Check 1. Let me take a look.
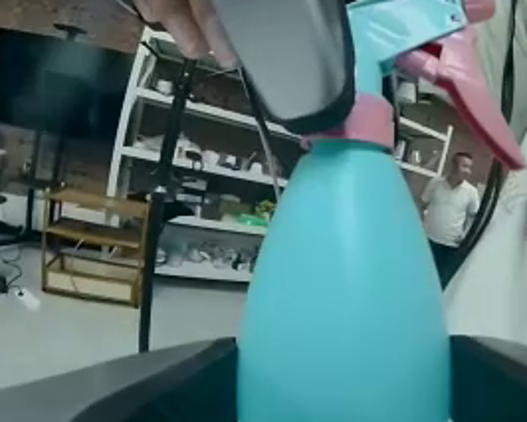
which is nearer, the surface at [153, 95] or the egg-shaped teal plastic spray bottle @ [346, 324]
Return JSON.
{"result": "egg-shaped teal plastic spray bottle @ [346, 324]"}

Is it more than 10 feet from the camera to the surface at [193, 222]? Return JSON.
{"result": false}

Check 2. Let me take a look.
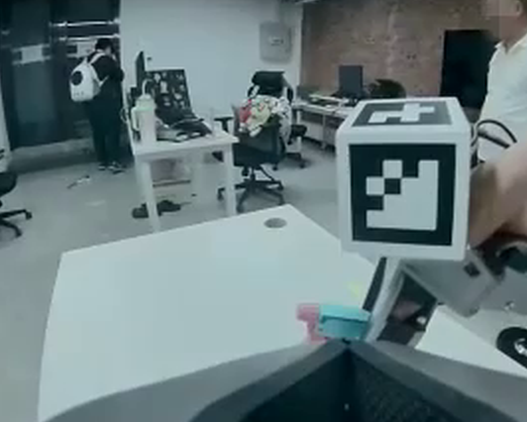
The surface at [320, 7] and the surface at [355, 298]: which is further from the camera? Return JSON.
{"result": "surface at [320, 7]"}

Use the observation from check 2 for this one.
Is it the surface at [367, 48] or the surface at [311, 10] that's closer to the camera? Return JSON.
{"result": "surface at [367, 48]"}

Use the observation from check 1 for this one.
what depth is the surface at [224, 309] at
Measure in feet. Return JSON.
{"result_ft": 7.9}

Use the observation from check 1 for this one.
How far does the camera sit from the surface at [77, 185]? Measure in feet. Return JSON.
{"result_ft": 9.0}

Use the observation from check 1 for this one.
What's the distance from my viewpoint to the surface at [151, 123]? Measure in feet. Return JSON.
{"result_ft": 9.1}

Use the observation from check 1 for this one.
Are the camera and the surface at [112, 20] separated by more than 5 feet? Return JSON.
{"result": true}

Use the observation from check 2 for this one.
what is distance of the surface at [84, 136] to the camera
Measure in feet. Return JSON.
{"result_ft": 15.3}

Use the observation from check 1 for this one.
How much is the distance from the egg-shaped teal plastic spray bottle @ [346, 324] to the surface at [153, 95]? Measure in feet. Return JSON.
{"result_ft": 7.8}

